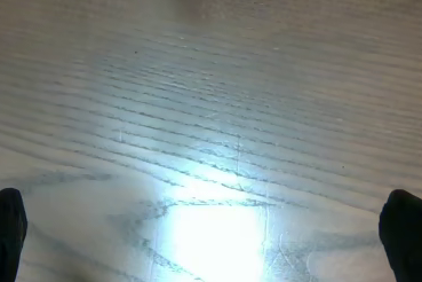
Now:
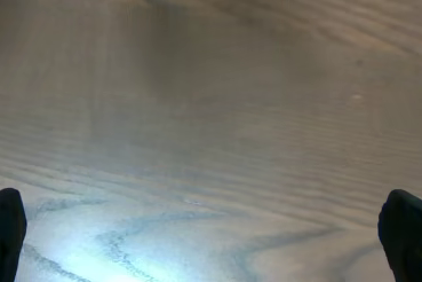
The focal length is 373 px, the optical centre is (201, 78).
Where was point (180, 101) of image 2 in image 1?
[219, 42]
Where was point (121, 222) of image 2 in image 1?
[139, 204]
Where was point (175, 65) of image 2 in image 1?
out of view
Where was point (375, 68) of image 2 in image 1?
out of view
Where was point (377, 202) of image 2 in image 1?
out of view
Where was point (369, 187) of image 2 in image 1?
out of view
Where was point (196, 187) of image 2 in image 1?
[240, 167]
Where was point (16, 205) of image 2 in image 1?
on the gripper
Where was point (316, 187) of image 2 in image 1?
out of view
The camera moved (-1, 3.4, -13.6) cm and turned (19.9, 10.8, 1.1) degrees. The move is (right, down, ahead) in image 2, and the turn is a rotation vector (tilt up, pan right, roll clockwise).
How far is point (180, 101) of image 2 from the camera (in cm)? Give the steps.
Match in image 1: (219, 42)
Lens distortion: small
Without the rotation = (219, 42) rotated by (-19.9, -10.8, -1.1) degrees = (148, 175)
Parallax in y = 175 − 101 = 74 px
Pixels from centre = 175 − 78 = 97 px
Depth = (focal length × move down − pixels from centre × move ahead) ÷ parallax = (373 × 3.4 − 97 × (-13.6)) ÷ 74 = (1268.2 − (-1319.2)) ÷ 74 = 2587.4 ÷ 74 = 35.0 cm
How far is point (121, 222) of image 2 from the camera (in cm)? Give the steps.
Match in image 1: (139, 204)
Lens distortion: small
Without the rotation = (139, 204) rotated by (-19.9, -10.8, -1.1) degrees = (45, 392)
Parallax in y = 392 − 222 = 170 px
Pixels from centre = 392 − 78 = 314 px
Depth = (focal length × move down − pixels from centre × move ahead) ÷ parallax = (373 × 3.4 − 314 × (-13.6)) ÷ 170 = (1268.2 − (-4270.4)) ÷ 170 = 5538.6 ÷ 170 = 32.6 cm
